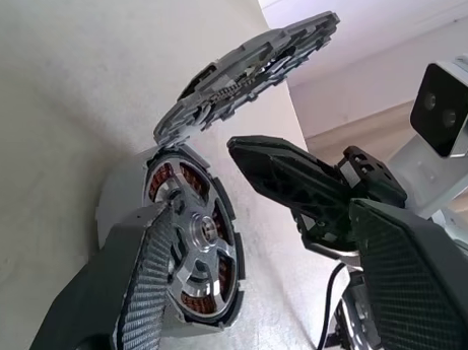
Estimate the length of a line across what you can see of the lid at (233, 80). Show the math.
Actual size ≈ 8.3 cm
Edges: (154, 135), (332, 13)
Size in the image = √((332 − 154)² + (135 − 13)²) = 216 px
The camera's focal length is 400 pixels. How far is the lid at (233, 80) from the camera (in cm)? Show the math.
Depth = focal length × actual size / size in the image = 400 × 8.3 / 216 = 15.4 cm
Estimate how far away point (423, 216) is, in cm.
22.0
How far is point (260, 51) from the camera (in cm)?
14.7
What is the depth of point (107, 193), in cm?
16.8
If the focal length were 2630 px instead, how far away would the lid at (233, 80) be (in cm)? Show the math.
Depth = focal length × actual size / size in the image = 2630 × 8.3 / 216 = 101.1 cm
